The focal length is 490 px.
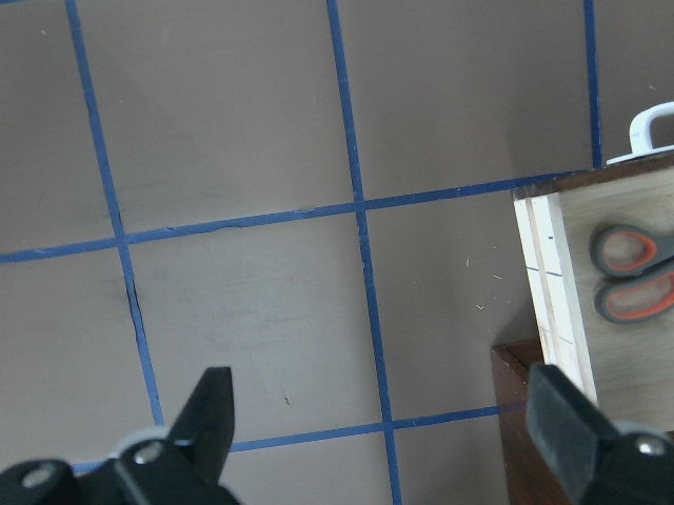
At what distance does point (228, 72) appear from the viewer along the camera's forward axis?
0.475 m

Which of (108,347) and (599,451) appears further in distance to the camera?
(108,347)

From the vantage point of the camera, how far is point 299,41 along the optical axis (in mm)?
473

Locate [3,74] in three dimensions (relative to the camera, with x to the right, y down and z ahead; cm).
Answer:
(-33.0, -17.3, 47.2)

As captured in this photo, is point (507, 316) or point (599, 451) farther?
point (507, 316)

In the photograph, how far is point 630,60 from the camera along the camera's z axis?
0.481 m

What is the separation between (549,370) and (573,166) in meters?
0.418

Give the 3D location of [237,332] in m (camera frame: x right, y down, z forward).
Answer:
(-0.107, 0.084, 0.501)

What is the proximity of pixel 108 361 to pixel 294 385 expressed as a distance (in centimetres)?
19.3

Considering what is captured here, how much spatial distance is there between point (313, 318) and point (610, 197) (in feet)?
0.972

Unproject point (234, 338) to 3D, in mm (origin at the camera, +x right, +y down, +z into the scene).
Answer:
(-111, 90, 502)

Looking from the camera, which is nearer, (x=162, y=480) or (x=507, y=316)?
(x=162, y=480)

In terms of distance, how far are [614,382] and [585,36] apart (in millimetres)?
331

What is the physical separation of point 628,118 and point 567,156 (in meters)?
0.071

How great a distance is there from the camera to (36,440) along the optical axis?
0.509m

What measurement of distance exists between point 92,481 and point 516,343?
473 mm

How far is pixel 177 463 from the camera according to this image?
0.092m

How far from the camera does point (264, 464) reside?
51.5 centimetres

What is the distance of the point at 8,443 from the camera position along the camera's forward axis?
508mm

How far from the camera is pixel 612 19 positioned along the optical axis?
47.6 centimetres

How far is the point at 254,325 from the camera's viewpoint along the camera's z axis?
50.1 cm
